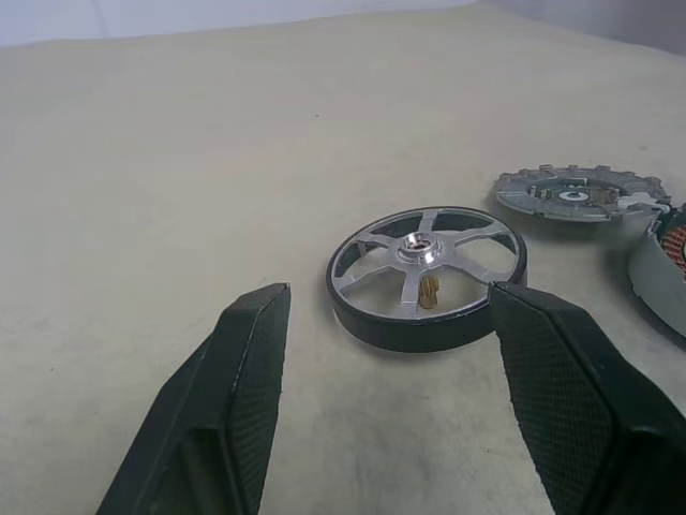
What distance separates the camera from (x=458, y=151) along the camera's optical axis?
288 millimetres

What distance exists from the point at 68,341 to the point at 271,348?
0.136 metres

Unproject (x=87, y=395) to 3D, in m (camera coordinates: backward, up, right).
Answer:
(-0.153, -0.048, -0.092)

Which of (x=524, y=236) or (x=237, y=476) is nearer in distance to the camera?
(x=237, y=476)

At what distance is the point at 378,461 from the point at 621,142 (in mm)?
286

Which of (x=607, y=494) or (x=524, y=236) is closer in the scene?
(x=607, y=494)

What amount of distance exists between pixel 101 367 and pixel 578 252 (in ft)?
0.714

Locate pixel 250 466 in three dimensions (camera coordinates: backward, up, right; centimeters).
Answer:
(-6.8, -3.3, -1.5)

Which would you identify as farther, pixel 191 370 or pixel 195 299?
pixel 195 299

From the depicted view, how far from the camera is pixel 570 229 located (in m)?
0.220

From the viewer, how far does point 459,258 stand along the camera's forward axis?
0.176 meters

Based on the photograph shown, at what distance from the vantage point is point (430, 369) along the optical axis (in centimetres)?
15.5

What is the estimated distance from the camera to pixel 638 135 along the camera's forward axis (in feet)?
0.980

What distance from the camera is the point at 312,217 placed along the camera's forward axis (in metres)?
0.239

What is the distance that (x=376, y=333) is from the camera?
154 mm

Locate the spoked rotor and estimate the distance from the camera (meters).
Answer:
(428,277), 0.173 meters

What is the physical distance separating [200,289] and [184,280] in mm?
11

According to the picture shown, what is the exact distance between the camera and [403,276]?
0.624 feet
